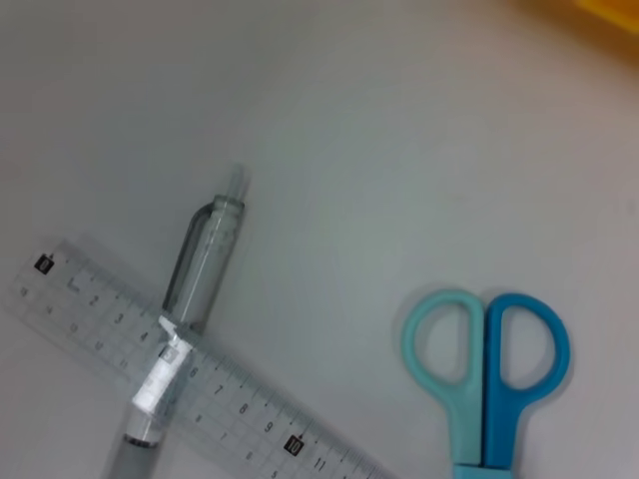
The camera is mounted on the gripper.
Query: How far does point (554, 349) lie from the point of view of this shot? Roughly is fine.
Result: Approximately 20 centimetres
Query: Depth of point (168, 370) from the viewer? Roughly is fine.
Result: Approximately 20 centimetres
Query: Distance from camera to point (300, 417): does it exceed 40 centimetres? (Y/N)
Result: N
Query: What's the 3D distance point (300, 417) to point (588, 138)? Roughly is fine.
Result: Approximately 13 centimetres
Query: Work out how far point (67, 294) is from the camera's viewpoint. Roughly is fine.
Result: Approximately 21 centimetres
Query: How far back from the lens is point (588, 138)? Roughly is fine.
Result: Approximately 21 centimetres
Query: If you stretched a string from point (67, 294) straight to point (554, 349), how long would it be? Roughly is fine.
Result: Approximately 16 centimetres
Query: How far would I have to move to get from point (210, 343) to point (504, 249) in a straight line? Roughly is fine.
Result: Approximately 10 centimetres
